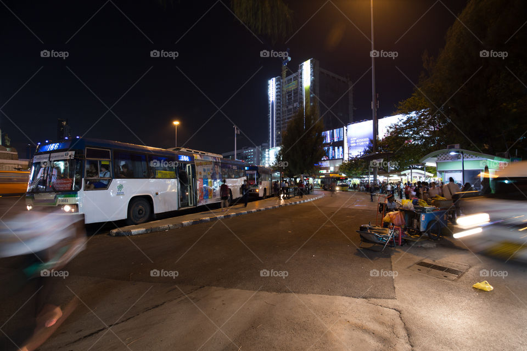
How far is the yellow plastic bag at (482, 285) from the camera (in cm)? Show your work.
Opposite edges: (473, 284), (493, 289)
Real span ≈ 33.1 cm
Apparent span = √((493 − 473)² + (289 − 284)²) = 21 px
Focal length ≈ 230 px
Depth = focal length × real span / apparent span = 230 × 33.1 / 21 = 362.5 cm
